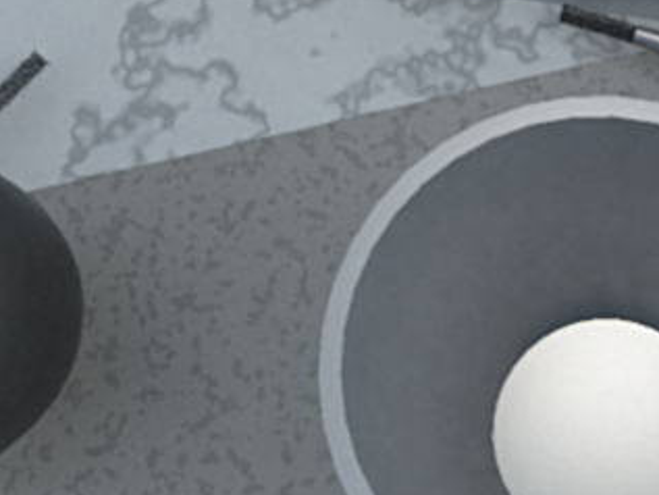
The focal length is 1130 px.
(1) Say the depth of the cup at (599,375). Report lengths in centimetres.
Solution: 23.4 cm.
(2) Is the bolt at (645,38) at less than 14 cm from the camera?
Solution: No.
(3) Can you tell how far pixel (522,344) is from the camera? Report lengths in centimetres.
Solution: 23.3 cm.
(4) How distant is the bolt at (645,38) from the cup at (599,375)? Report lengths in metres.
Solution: 0.078 m.
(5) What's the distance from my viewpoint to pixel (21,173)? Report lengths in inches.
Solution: 11.2 in.
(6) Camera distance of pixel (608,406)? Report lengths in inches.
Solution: 9.1 in.
